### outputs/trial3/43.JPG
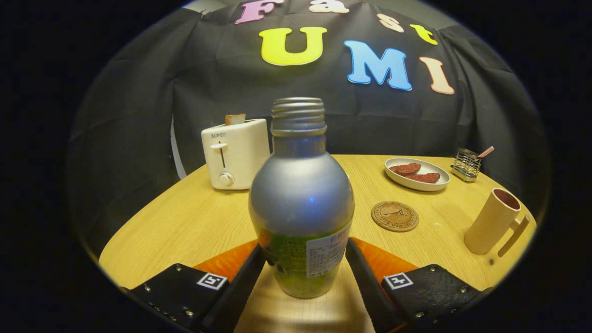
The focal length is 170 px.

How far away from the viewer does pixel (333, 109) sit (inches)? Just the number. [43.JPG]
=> 24.8
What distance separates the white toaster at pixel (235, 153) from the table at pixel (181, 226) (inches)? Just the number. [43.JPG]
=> 7.4
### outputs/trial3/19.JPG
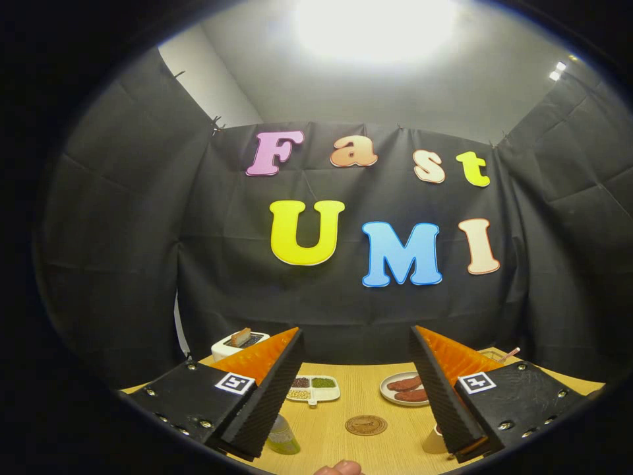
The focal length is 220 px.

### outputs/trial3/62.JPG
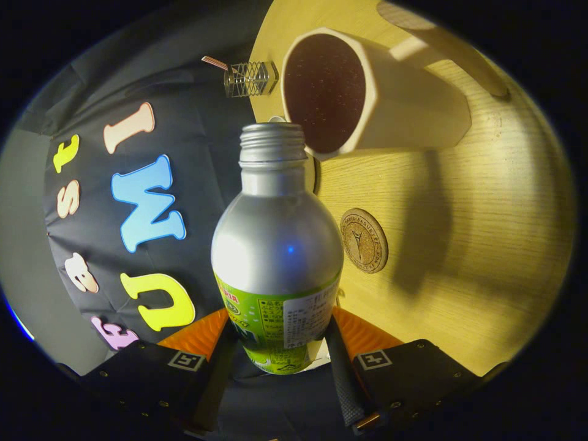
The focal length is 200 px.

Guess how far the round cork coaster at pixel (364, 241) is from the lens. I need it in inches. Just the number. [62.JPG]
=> 9.5
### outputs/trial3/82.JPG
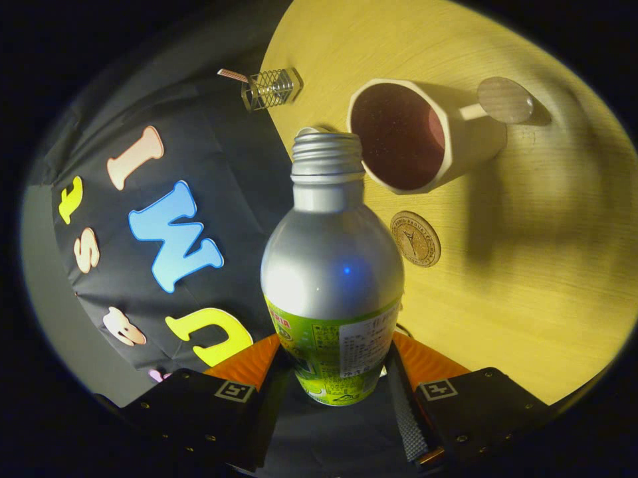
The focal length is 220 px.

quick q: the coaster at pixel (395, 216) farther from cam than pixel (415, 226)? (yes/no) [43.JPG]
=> yes
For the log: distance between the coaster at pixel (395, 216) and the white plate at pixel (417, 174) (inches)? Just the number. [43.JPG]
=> 8.8
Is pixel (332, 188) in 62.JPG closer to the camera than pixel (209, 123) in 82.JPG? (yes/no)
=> yes
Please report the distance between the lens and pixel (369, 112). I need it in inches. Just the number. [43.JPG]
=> 24.5
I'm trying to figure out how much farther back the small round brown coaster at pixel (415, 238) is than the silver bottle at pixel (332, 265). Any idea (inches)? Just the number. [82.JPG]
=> 8.3
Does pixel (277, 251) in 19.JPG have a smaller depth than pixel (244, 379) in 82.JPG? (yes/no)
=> no
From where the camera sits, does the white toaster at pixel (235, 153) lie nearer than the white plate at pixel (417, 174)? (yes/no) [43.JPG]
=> yes
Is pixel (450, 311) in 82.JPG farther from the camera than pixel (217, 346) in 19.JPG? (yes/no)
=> no
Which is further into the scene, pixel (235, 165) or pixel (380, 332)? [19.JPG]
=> pixel (235, 165)
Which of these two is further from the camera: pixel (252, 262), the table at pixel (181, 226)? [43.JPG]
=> table at pixel (181, 226)
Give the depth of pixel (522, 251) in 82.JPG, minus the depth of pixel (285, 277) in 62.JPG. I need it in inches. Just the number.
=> 2.6
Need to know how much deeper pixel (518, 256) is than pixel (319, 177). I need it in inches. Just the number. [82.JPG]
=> 2.9
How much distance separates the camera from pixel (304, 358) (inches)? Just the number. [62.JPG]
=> 4.5
